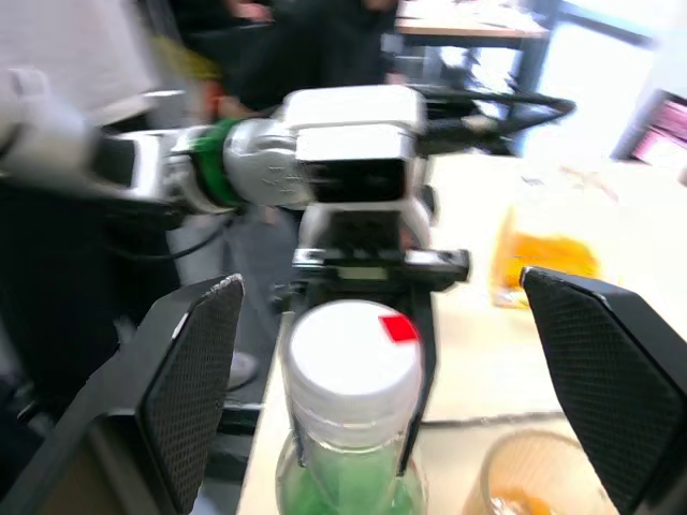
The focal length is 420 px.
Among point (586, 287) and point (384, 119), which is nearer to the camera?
point (586, 287)

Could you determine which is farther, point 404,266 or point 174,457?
point 404,266

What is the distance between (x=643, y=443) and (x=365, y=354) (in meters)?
0.053

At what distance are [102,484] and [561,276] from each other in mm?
89

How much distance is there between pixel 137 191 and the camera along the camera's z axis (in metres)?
0.312

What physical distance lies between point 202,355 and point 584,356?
0.069 meters

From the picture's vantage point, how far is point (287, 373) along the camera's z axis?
102 mm

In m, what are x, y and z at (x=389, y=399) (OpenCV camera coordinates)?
(0.010, 0.032, 0.092)

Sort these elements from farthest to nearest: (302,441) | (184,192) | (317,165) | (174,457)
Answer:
(184,192) → (317,165) → (302,441) → (174,457)

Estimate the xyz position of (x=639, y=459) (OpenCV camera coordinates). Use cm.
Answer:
(4.6, 3.2, 6.4)

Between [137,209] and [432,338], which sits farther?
[137,209]

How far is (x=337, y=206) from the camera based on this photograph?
0.608 ft

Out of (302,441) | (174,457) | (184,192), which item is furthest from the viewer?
(184,192)

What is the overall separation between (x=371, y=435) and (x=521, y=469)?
0.152 m

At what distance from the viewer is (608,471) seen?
0.072m

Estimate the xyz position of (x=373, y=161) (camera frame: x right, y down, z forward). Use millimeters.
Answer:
(10, -31, 142)

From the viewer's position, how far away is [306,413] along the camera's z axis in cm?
10.0

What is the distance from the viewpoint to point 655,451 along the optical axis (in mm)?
61

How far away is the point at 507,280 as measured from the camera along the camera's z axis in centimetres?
39.4

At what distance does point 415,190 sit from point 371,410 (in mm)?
116

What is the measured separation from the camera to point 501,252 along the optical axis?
392 millimetres

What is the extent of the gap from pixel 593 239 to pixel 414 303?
10.39 inches

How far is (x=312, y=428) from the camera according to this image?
0.335 feet
